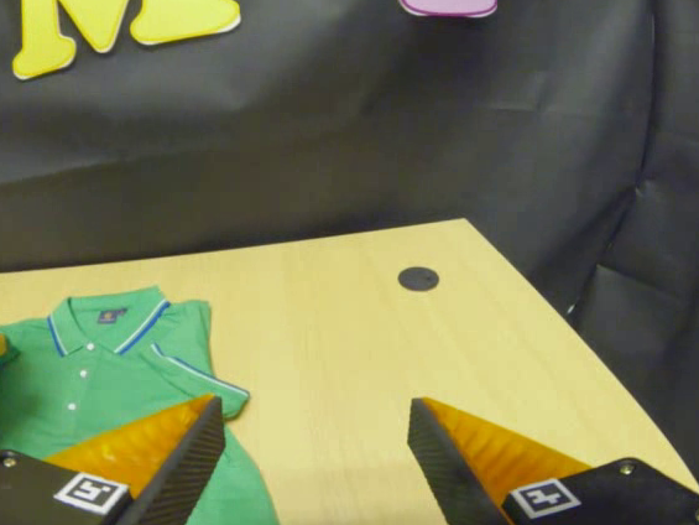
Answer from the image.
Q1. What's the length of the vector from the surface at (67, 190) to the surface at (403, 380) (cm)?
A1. Straight line: 54.7 cm.

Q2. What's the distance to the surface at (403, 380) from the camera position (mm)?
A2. 373 mm, roughly.

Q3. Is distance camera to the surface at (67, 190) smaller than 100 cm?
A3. Yes

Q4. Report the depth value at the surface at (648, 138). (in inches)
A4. Roughly 22.4 in from the viewpoint.

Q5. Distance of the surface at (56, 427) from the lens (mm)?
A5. It's roughly 293 mm from the lens.

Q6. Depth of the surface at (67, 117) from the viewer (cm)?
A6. I'd estimate 42.3 cm.

